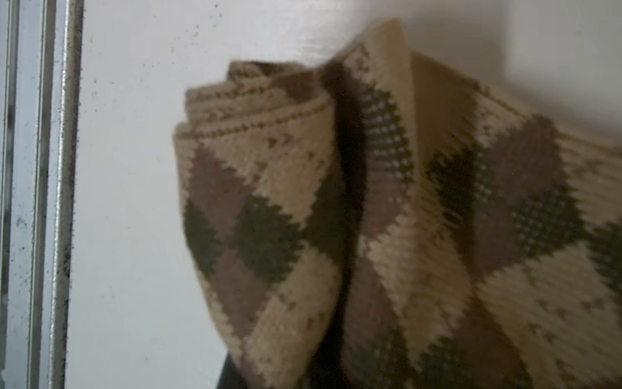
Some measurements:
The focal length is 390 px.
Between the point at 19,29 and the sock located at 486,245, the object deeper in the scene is the point at 19,29.
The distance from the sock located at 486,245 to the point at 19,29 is 21.1 centimetres.
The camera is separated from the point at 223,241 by 7.5 centimetres.
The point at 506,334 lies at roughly 9.4 centimetres from the camera.
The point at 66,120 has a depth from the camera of 16.1 centimetres.
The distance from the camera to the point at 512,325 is 9.3 centimetres.
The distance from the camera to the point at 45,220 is 17.7 centimetres.
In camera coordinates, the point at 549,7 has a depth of 8.7 centimetres.
